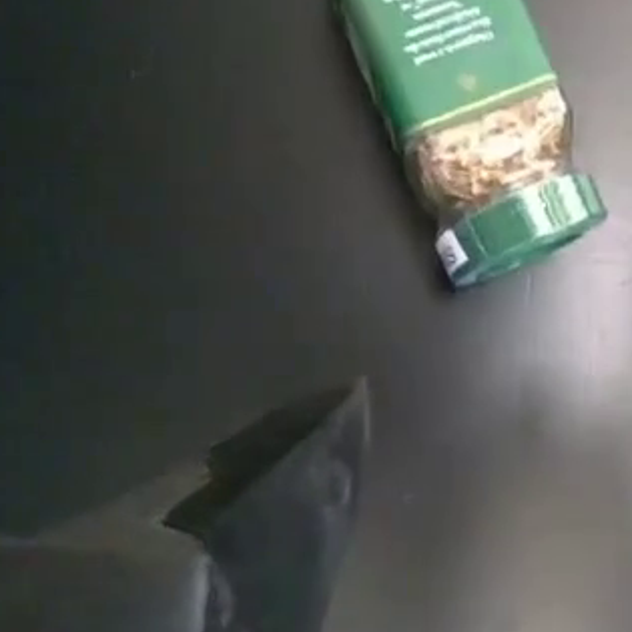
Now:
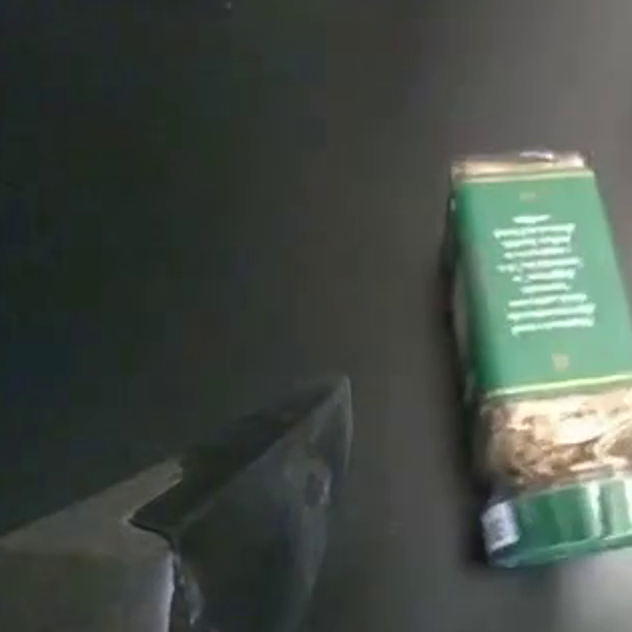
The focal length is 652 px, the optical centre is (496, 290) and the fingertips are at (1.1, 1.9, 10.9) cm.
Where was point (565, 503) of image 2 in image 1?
[506, 214]
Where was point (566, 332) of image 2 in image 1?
[468, 51]
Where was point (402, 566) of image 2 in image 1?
[377, 307]
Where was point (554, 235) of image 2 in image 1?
out of view
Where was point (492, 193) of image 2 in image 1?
out of view
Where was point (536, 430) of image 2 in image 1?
[462, 155]
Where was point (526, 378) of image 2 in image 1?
[440, 107]
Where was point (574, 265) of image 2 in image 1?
out of view
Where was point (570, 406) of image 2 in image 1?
[489, 124]
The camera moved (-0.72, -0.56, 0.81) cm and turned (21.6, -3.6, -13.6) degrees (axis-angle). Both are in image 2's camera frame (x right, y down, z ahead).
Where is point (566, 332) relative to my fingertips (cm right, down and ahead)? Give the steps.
Match in image 1: (468, 51)
Lens distortion: small
With the camera's turn undone = (468, 51) rotated by (-21.6, 3.6, 13.6) degrees = (535, 309)
Parallax in x = 535 - 566 = -31 px
Pixels from centre = 535 - 496 = 39 px
Depth = (focal length × move right - pixels from centre × move ahead) / parallax = (652 × (-0.72) - 39 × 0.81) / (-31) = (-469.44 - 31.59) / (-31) = -501.03 / (-31) = 16.2 cm
Right of the camera = (x - centre x) × depth / focal length = (566 - 496) × 16.2 / 652 = 1.7 cm
Down from the camera = (y - centre y) × depth / focal length = (332 - 290) × 16.2 / 652 = 1.0 cm
Offset = (right, down, depth) - fingertips = (1.7, 1.0, 16.2) - (1.1, 1.9, 10.9) = (0.6, -0.9, 5.3) cm
Between the fingers? no
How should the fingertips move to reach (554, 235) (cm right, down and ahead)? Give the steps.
Match in image 1: out of view, so can't triangulate
Depth ≈ 17.3 cm
Right of the camera = (x - centre x) × depth / focal length = (554 - 496) × 17.3 / 652 = 1.5 cm
Down from the camera = (y - centre y) × depth / focal length = (235 - 290) × 17.3 / 652 = -1.5 cm
Offset = (right, down, depth) - fingertips = (1.5, -1.5, 17.3) - (1.1, 1.9, 10.9) = (0.4, -3.4, 6.4) cm
Between the fingers? no
